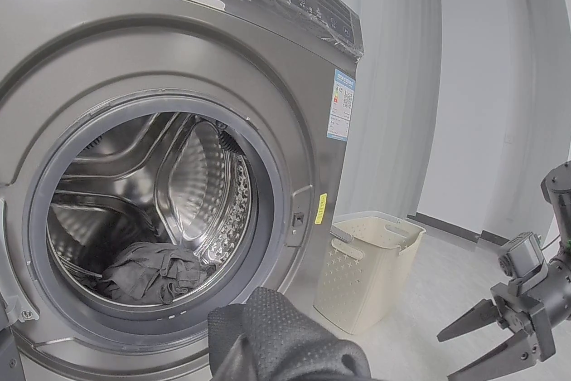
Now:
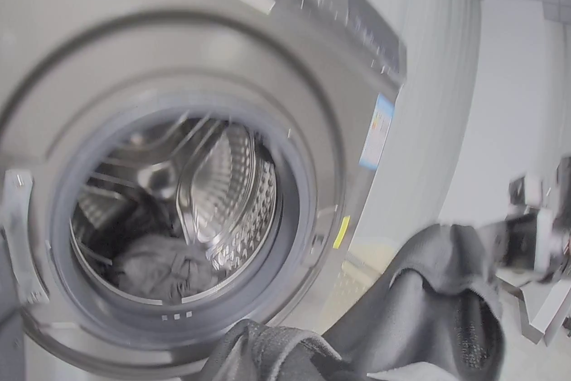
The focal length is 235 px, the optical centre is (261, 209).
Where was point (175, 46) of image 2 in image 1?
[122, 53]
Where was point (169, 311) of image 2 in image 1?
[163, 313]
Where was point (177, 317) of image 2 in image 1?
[172, 318]
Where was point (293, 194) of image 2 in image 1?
[265, 178]
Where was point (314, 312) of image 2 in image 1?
[309, 293]
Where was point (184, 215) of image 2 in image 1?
[166, 218]
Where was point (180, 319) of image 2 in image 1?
[174, 319]
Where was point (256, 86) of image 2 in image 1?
[208, 79]
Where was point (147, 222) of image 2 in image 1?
[132, 231]
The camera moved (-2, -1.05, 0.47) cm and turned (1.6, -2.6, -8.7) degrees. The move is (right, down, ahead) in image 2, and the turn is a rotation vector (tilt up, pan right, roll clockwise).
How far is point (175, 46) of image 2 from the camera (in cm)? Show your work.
Match in image 1: (122, 53)
Lens distortion: too large to triangulate
Depth ≈ 17.5 cm
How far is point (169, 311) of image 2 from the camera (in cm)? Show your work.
Match in image 1: (163, 313)
Lens distortion: too large to triangulate
Depth ≈ 34.7 cm
